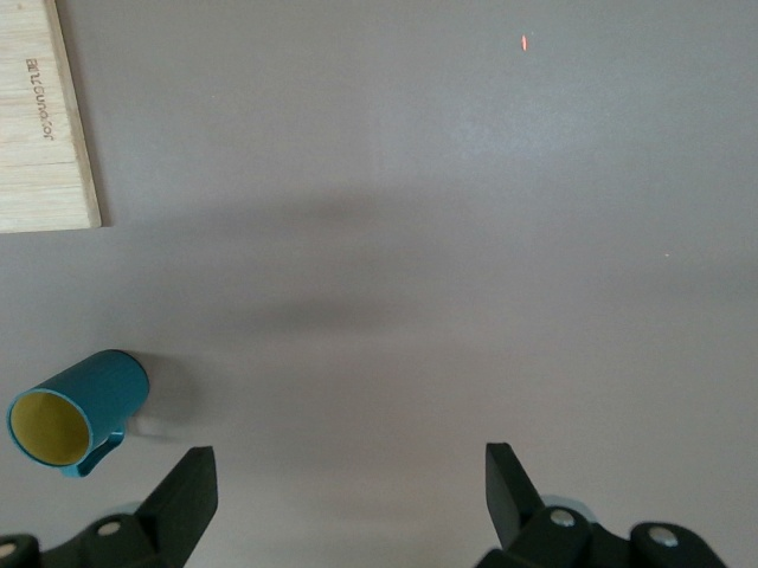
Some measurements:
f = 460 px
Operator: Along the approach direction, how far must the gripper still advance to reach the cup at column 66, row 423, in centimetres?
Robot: 28.6 cm
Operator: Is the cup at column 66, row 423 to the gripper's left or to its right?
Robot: Left
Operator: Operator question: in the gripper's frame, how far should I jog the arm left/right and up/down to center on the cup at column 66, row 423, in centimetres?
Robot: Left 30.5 cm / down 11.2 cm
